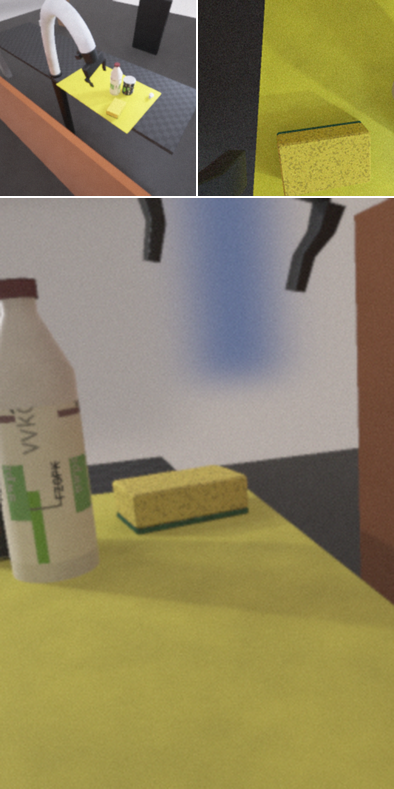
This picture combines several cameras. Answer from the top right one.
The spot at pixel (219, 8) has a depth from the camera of 1111mm.
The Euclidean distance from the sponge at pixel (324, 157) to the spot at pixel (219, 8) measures 955mm.
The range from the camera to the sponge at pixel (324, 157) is 327mm.
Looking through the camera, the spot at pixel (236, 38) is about 1150mm away.
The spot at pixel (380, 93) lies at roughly 350mm from the camera.
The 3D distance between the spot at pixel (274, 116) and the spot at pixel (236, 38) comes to 877mm.
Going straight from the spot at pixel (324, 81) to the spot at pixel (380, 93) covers 79mm.
